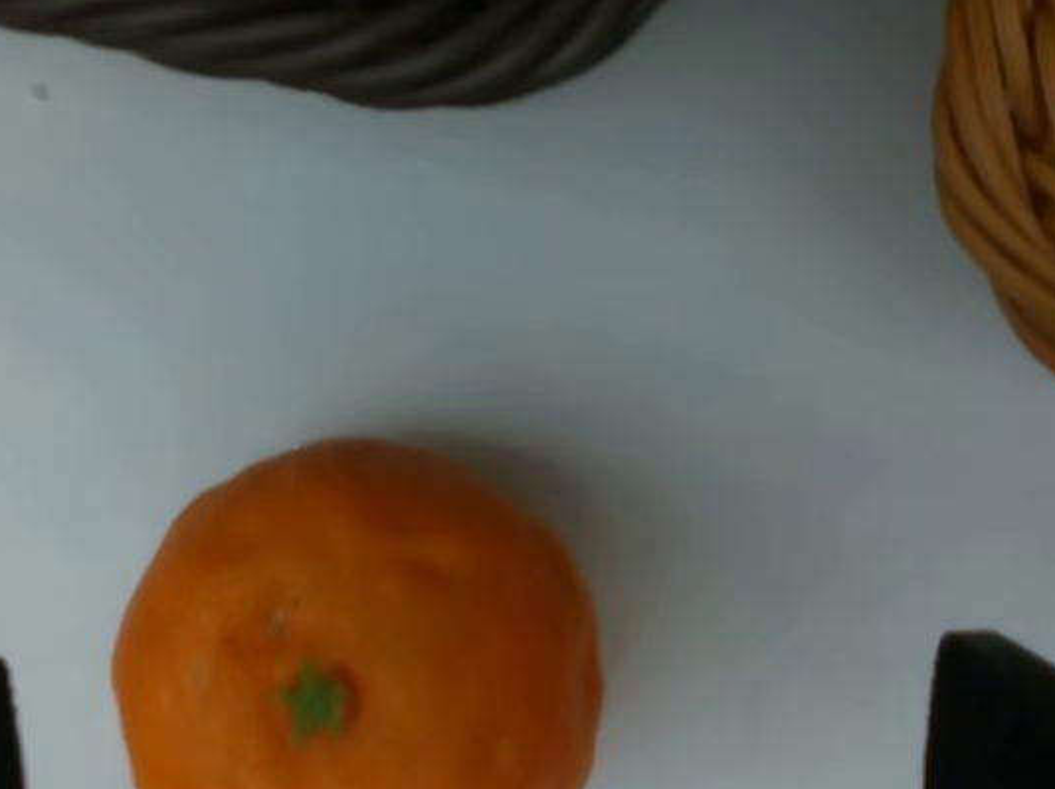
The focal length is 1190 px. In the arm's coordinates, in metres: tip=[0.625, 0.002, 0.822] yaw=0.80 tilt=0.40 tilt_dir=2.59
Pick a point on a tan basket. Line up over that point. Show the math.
Tan basket: at (1002, 84)
Spot straight below the gripper: (492, 622)
Offset right in the picture ≈ 0.061 m
Offset up in the picture ≈ 0.068 m
Picture right, in the arm's axes = (cos(yaw), sin(yaw)) = (cos(0.80), sin(0.80)) = (0.697, 0.717)
Picture up, in the arm's axes = (-sin(yaw), cos(yaw)) = (-0.717, 0.697)
Move = offset right × picture right + offset up × picture up = 0.061 × (0.697, 0.717) + 0.068 × (-0.717, 0.697) = (-0.006, 0.091) m
Target = tip + move = (0.625, 0.002) + (-0.006, 0.091) = (0.619, 0.093) m
Distance to move = √((-0.006)² + 0.091²) = 0.091 m
Lined up before the move (within 0.02 m)? 0.091 ≥ 0.02, so no
